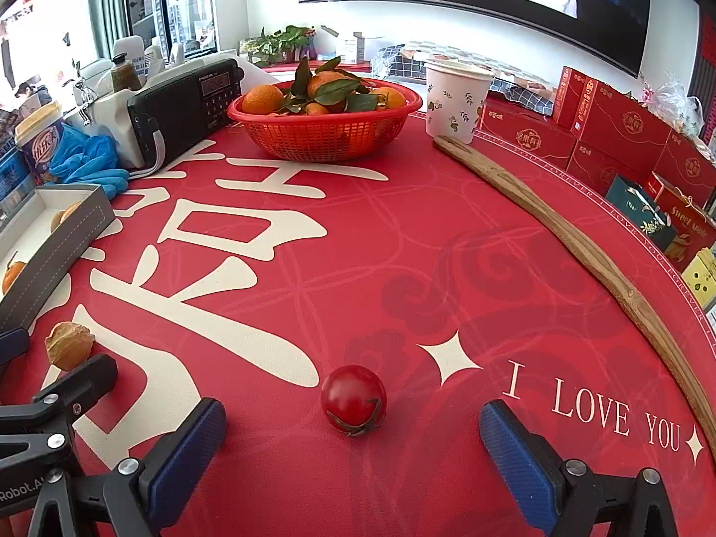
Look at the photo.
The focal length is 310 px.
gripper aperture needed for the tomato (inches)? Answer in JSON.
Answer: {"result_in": 0.9}
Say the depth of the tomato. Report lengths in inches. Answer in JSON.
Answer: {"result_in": 3.9}
